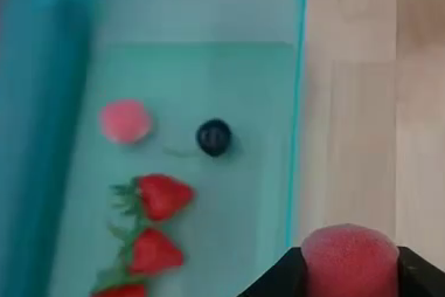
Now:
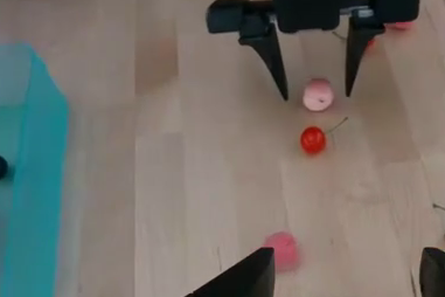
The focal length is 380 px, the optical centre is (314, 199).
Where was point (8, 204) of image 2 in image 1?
[229, 189]
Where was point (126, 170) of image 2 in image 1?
[385, 170]
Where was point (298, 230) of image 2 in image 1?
out of view
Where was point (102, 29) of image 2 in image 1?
out of view
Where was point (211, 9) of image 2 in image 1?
out of view
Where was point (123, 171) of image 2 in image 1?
[380, 170]
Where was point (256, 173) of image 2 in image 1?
out of view
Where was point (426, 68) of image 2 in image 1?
out of view
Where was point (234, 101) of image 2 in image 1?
out of view
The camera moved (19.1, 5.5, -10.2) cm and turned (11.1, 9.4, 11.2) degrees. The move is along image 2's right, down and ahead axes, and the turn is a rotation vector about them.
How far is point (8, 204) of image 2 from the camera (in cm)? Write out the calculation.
In image 1: (229, 189)
Lens distortion: too large to triangulate
Estimated depth: about 35.3 cm
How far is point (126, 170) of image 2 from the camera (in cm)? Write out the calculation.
In image 1: (385, 170)
Lens distortion: small
Corrected for the turn = (385, 170) rotated by (-11.1, -9.4, -11.2) degrees = (322, 236)
Disparity in x = 322 - 126 = 196 px
Pixels from centre = 322 - 314 = 8 px
Depth = (focal length * move right - pixels from centre * move ahead) / disparity = (380 * 19.1 - 8 * (-10.2)) / 196 = (7258 - (-81.6)) / 196 = 7339.6 / 196 = 37.4 cm
